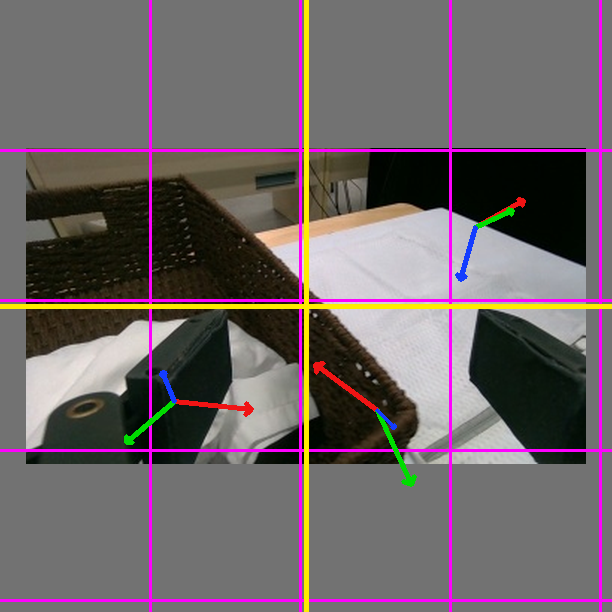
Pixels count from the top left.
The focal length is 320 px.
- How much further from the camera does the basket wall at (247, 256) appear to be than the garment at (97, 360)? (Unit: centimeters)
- About 5.6 cm.
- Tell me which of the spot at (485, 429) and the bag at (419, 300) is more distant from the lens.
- The bag at (419, 300).
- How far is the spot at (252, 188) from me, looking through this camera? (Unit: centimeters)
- About 153.2 cm.
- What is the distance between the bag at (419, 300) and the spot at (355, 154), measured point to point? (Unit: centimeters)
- About 149.4 cm.
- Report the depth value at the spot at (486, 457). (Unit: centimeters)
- About 23.8 cm.
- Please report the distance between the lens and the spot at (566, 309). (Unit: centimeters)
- About 39.0 cm.
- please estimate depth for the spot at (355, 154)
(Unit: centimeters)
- About 166.6 cm.
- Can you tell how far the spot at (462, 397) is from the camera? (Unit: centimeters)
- About 28.1 cm.
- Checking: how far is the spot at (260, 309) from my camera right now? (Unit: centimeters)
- About 27.1 cm.
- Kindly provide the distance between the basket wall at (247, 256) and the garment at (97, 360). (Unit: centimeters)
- About 12.8 cm.
